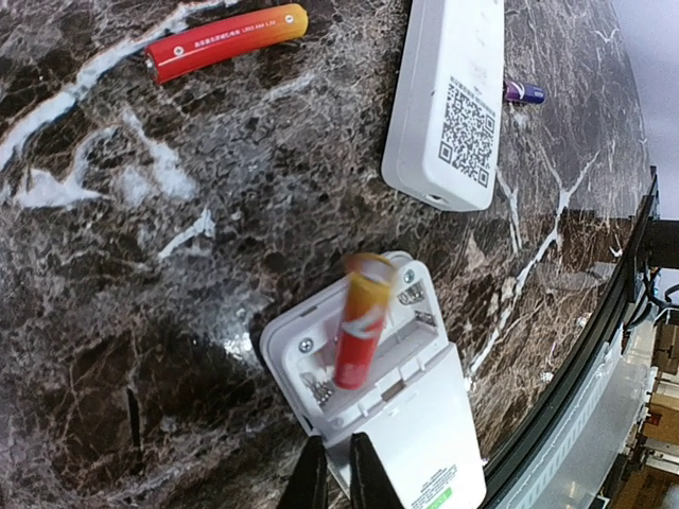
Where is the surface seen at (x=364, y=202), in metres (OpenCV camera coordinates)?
(0.010, -0.016, 0.109)

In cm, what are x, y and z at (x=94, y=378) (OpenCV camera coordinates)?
(-5.7, 2.9, 7.2)

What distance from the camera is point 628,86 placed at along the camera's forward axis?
0.326 m

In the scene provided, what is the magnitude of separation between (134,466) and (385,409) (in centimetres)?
7.3

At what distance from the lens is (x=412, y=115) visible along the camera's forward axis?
0.099 metres

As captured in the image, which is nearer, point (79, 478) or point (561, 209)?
point (79, 478)

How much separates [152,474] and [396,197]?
0.112 meters

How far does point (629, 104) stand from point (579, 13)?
6.89 inches

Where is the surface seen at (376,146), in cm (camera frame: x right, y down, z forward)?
(1.4, -3.4, 11.0)

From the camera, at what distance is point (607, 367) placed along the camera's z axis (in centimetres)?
27.4

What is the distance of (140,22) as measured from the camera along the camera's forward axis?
6.9cm

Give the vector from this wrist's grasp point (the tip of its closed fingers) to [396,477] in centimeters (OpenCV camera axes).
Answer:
(1.9, 1.9, 1.2)

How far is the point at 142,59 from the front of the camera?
0.234 ft

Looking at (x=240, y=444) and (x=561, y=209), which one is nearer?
(x=240, y=444)

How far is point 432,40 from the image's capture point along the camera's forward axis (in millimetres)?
98

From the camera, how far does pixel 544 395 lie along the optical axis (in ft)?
0.658

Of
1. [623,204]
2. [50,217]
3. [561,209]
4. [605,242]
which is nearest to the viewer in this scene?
[50,217]

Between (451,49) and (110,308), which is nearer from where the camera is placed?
(110,308)

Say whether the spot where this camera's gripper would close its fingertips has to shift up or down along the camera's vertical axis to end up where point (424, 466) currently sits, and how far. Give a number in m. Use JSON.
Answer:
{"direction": "down", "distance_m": 0.020}

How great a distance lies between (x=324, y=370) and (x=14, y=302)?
8.0 centimetres

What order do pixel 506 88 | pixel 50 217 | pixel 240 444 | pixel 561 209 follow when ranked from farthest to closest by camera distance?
pixel 561 209
pixel 506 88
pixel 240 444
pixel 50 217

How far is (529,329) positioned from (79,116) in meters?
0.212

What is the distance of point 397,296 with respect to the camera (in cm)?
10.7

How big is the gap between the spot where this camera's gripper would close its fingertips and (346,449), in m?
0.002

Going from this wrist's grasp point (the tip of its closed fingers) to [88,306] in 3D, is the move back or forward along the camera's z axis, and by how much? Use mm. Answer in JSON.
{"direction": "back", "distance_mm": 22}

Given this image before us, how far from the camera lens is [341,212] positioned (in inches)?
4.13

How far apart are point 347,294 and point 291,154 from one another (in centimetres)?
4.0
